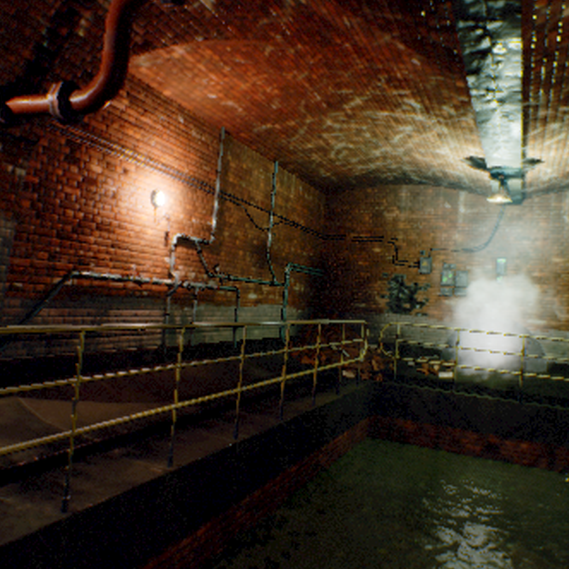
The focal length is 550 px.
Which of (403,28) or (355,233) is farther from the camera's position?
(355,233)

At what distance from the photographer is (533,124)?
25.8ft

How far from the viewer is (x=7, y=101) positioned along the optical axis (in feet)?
17.3

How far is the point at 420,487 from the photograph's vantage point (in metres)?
11.2

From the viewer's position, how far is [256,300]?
11440 millimetres

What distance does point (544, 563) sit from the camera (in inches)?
403

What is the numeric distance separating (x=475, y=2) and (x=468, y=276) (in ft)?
30.6

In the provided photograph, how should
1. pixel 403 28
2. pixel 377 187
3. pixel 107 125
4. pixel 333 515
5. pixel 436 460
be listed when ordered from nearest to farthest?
pixel 403 28, pixel 107 125, pixel 333 515, pixel 436 460, pixel 377 187

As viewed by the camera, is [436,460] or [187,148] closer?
[187,148]

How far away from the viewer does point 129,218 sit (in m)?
7.68

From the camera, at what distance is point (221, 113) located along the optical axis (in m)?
9.03

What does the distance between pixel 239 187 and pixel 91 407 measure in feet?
17.7

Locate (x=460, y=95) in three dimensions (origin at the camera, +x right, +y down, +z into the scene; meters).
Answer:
(2.31, -2.47, 7.09)

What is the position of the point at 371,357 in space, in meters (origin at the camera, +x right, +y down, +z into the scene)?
(2.12, 1.76, 13.17)

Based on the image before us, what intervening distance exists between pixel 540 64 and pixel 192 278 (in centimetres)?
591

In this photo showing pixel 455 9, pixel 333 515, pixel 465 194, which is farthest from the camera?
pixel 465 194

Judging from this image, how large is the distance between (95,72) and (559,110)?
6016 mm

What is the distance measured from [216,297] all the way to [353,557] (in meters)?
6.34

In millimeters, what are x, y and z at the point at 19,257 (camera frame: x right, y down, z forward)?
(-2879, -292, 6101)

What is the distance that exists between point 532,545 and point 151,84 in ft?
34.6

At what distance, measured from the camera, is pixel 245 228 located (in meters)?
10.8

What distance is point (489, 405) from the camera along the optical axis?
10.7 m

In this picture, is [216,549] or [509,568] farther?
[509,568]
